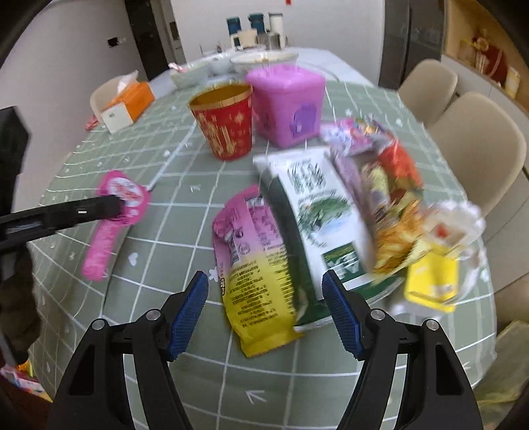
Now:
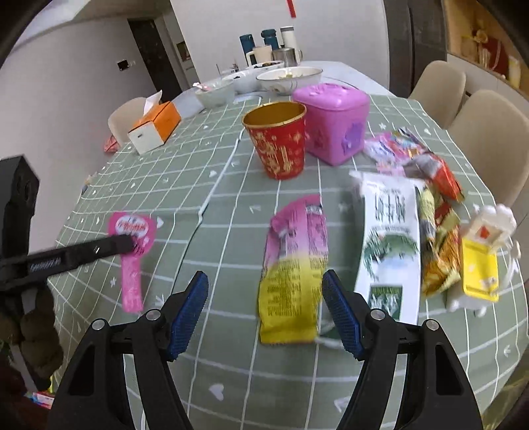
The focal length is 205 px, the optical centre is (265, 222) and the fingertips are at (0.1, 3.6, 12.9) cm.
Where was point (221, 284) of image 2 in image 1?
[156, 260]
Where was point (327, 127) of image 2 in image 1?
[274, 109]
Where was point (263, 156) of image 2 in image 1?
[207, 137]
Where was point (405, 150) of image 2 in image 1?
[365, 138]
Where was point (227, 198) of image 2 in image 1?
[173, 177]
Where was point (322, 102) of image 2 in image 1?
[270, 84]
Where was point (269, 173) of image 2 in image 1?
[215, 154]
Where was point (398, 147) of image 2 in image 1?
[359, 133]
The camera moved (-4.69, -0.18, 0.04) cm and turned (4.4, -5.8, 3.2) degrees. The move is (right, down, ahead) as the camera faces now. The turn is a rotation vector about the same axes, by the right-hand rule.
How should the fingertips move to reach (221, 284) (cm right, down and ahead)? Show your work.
Match in image 1: (156, 260)
Lens distortion: too large to triangulate
Depth by eye ≈ 18.5 cm
Right of the camera ≈ -4.1 cm
Down from the camera ≈ 5.9 cm
Offset = (right, down, depth) - fingertips = (-4.1, 5.9, 18.5) - (0.1, 3.6, 12.9) = (-4.2, 2.3, 5.6) cm
Would the fingertips close on that exact spot? no
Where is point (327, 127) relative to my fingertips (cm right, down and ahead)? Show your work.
Match in image 1: (274, 109)
Lens distortion: too large to triangulate
Depth by eye ≈ 20.4 cm
Right of the camera ≈ 7.0 cm
Down from the camera ≈ -10.7 cm
Offset = (right, down, depth) - fingertips = (7.0, -10.7, 20.4) - (0.1, 3.6, 12.9) = (6.9, -14.3, 7.5) cm
Would the fingertips close on that exact spot? no
